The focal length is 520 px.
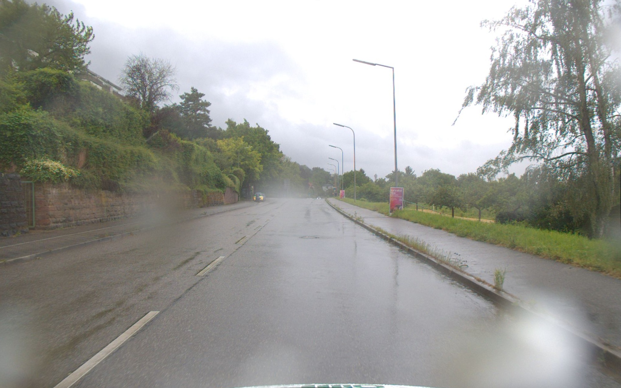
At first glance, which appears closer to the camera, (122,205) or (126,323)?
(126,323)

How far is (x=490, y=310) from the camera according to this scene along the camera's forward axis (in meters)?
7.01

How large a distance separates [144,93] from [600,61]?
29.2 metres

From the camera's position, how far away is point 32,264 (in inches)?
450

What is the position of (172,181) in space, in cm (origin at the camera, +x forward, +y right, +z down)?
(3909, -1073, -66)

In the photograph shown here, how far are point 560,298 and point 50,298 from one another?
23.3 feet

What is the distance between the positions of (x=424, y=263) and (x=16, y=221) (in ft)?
43.6

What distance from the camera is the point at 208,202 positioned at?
49524mm

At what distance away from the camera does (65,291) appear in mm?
8205

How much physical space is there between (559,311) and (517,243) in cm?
688

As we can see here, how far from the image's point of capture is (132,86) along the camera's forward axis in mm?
35972

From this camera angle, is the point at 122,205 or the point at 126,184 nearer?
the point at 122,205

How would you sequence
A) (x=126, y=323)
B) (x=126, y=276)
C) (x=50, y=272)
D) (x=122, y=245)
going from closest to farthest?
1. (x=126, y=323)
2. (x=126, y=276)
3. (x=50, y=272)
4. (x=122, y=245)

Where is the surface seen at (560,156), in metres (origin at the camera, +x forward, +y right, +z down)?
(22.94, 10.76, -1.43)

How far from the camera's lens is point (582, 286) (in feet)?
25.7

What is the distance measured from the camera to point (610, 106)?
19.9m

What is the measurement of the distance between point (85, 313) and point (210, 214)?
1129 inches

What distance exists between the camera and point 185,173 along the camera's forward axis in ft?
155

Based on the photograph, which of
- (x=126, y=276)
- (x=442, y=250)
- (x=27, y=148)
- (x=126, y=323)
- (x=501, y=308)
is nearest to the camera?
(x=126, y=323)

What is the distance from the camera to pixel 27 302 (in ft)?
24.3

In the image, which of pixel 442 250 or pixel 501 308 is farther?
pixel 442 250

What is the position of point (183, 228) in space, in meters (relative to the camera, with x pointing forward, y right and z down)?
(22.86, -5.77, 1.56)

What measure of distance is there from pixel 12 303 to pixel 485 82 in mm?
21863
